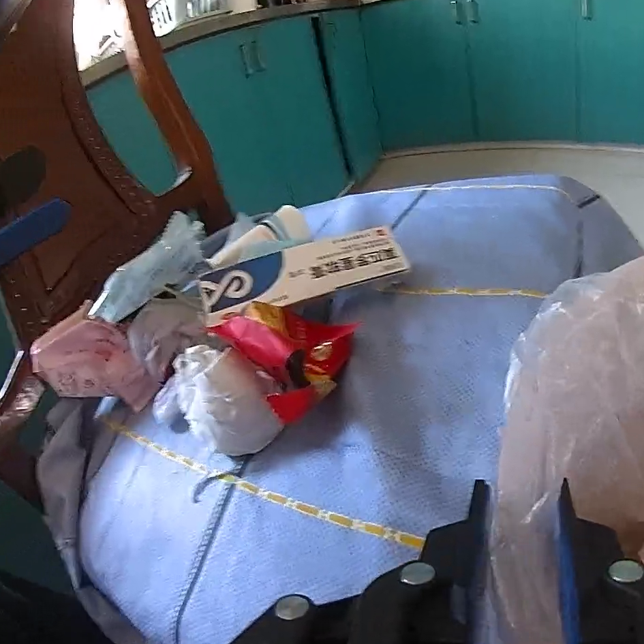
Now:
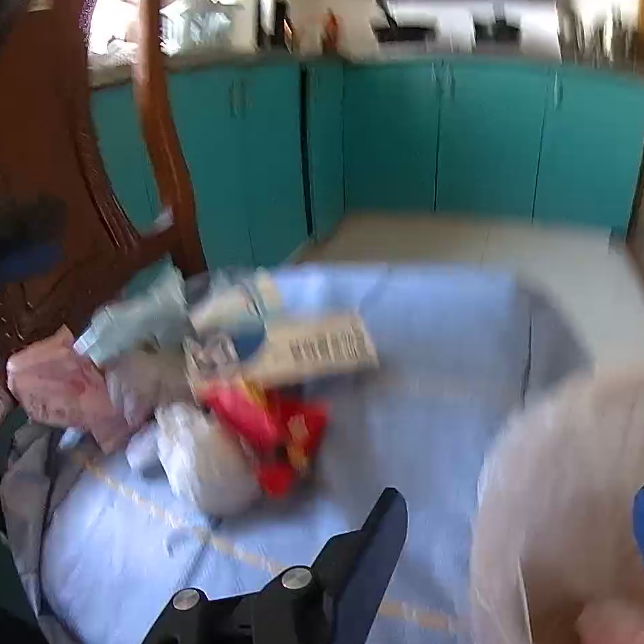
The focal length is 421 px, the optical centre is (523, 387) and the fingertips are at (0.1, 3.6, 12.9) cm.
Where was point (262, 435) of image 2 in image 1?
[284, 364]
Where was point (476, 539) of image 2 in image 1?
[505, 452]
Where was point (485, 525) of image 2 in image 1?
[516, 433]
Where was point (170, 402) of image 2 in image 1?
[189, 347]
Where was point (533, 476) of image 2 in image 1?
[575, 369]
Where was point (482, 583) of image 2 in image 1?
[512, 508]
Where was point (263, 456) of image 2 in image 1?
[285, 386]
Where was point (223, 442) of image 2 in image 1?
[244, 379]
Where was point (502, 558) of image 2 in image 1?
[540, 476]
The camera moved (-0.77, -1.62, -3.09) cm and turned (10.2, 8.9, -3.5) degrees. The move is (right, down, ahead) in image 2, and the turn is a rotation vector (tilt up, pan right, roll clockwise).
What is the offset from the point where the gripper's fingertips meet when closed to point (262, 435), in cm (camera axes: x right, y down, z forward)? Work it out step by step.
In image 1: (284, 364)
Lens distortion: large, but it has little effect on this depth
Corrected for the turn = (284, 364) rotated by (-10.2, -8.9, 3.5) degrees = (187, 423)
Disparity in x = 187 - 262 = -75 px
Pixels from centre = 187 - 523 = -336 px
Depth = (focal length * move right - pixels from centre * move ahead) / disparity = (421 * (-0.77) - (-336) * (-3.09)) / (-75) = (-324.17 - 1038.24) / (-75) = -1362.41 / (-75) = 18.2 cm
Right of the camera: about -13.2 cm
Down from the camera: about 2.4 cm
Offset = (right, down, depth) - fingertips = (-13.2, 2.4, 18.2) - (0.1, 3.6, 12.9) = (-13.3, -1.2, 5.3) cm
Between the fingers? no
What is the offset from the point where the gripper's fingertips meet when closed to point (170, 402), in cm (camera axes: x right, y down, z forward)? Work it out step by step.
In image 1: (189, 347)
Lens distortion: too large to triangulate
Estimated depth: about 20.5 cm
Right of the camera: about -23.4 cm
Down from the camera: about 1.0 cm
Offset = (right, down, depth) - fingertips = (-23.4, 1.0, 20.5) - (0.1, 3.6, 12.9) = (-23.5, -2.6, 7.6) cm
Between the fingers? no
